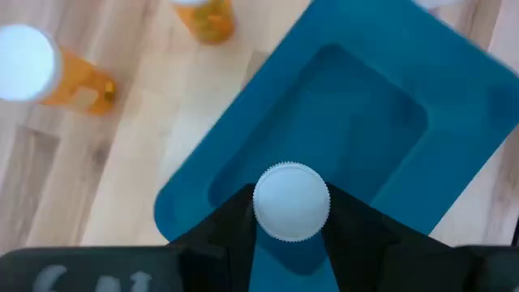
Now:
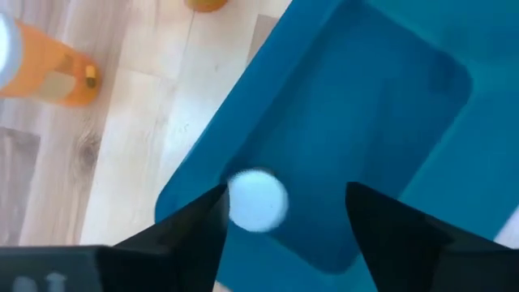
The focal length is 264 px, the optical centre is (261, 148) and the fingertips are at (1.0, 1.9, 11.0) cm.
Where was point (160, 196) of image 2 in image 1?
[161, 193]
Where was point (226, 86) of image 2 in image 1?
[222, 106]
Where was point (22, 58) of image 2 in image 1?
[61, 76]
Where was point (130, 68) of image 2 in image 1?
[143, 86]
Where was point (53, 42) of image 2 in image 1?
[81, 61]
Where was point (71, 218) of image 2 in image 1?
[79, 211]
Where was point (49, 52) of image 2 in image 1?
[79, 70]
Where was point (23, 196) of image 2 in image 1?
[39, 190]
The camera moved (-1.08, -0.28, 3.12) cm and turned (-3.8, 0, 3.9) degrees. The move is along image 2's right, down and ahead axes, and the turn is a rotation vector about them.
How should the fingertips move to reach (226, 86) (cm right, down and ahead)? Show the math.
Match in image 1: (222, 106)
Lens distortion: small
Corrected for the turn = (222, 106) rotated by (3.8, 0, -3.9) degrees = (218, 91)
Disparity in x = 218 - 226 = -8 px, too small to triangulate
Estimated depth ~ 18.0 cm
Right of the camera = (x - centre x) * depth / focal length = (226 - 261) * 18.0 / 264 = -2.4 cm
Down from the camera = (y - centre y) * depth / focal length = (86 - 148) * 18.0 / 264 = -4.2 cm
Offset = (right, down, depth) - fingertips = (-2.4, -4.2, 18.0) - (1.0, 1.9, 11.0) = (-3.4, -6.1, 7.0) cm
Between the fingers? no
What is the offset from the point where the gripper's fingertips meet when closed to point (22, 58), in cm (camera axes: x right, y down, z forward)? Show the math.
Match in image 1: (61, 76)
Lens distortion: small
Corrected for the turn = (61, 76) rotated by (3.8, 0, -3.9) degrees = (52, 71)
Disparity in x = 52 - 22 = 30 px
Pixels from centre = 52 - 261 = -209 px
Depth = (focal length * move right - pixels from centre * move ahead) / disparity = (264 * (-1.08) - (-209) * 3.12) / 30 = (-285.12 - (-652.08)) / 30 = 366.96 / 30 = 12.2 cm
Right of the camera ~ -11.2 cm
Down from the camera ~ -4.2 cm
Offset = (right, down, depth) - fingertips = (-11.2, -4.2, 12.2) - (1.0, 1.9, 11.0) = (-12.2, -6.1, 1.2) cm
Between the fingers? no
